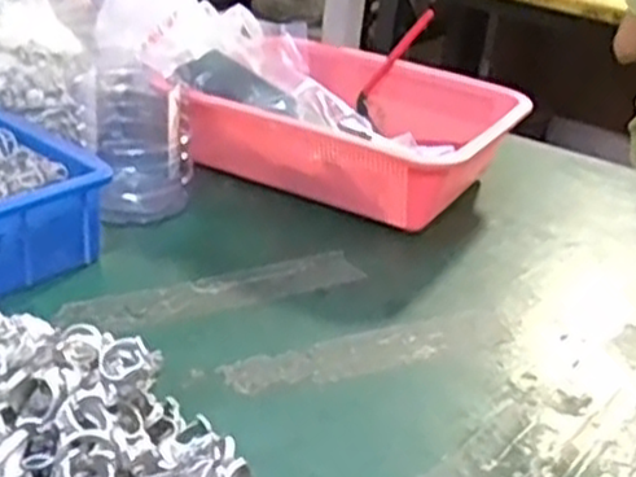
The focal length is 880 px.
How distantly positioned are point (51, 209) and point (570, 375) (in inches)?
14.09

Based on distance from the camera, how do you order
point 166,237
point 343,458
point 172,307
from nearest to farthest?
1. point 343,458
2. point 172,307
3. point 166,237

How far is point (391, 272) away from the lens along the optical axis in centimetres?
67.3

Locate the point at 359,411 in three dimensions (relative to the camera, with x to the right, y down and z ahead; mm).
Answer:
(24, 100, 511)

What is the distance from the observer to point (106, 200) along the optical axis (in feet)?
2.339

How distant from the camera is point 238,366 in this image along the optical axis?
544 mm

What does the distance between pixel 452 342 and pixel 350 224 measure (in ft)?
0.560

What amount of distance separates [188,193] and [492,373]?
0.308m

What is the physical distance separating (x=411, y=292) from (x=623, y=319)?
151 millimetres

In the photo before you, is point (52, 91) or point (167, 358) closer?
point (167, 358)

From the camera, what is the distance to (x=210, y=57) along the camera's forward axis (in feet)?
2.657

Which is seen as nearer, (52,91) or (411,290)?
(411,290)

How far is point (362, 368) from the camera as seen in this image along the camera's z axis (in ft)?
1.813

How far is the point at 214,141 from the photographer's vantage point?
0.751m

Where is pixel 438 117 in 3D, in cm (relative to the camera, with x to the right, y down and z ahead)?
(11.9, -12.0, 87.2)

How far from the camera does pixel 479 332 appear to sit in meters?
0.600

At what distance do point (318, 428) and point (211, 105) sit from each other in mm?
327

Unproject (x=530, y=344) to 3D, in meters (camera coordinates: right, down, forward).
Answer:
(0.142, 0.071, 0.589)

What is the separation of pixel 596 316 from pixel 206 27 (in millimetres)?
467

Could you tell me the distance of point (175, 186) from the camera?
28.61 inches

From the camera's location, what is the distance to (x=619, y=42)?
136.5 cm

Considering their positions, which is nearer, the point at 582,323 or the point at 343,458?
the point at 343,458

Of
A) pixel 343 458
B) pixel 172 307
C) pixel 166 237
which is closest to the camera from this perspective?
pixel 343 458
